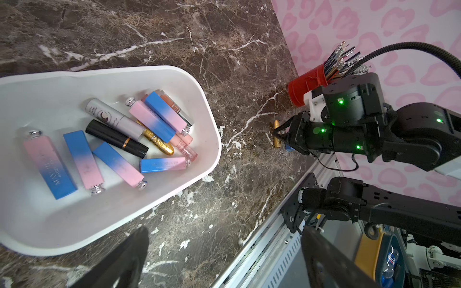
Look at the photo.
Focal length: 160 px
Q: What is the separation between the fingertips and the gold lipstick seen at <165, 147> (inches)?
A: 7.9 inches
